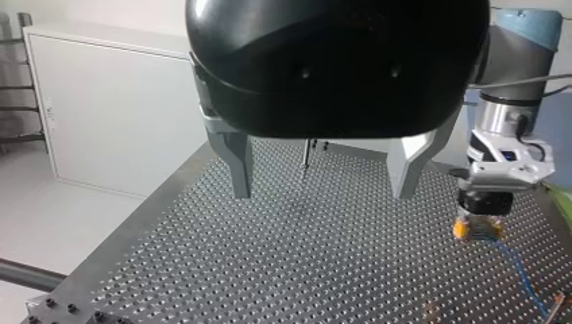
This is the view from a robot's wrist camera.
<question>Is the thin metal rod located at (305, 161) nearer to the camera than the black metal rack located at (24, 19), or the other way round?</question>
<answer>the thin metal rod</answer>
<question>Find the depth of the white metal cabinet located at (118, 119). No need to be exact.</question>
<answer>approx. 1753 millimeters</answer>
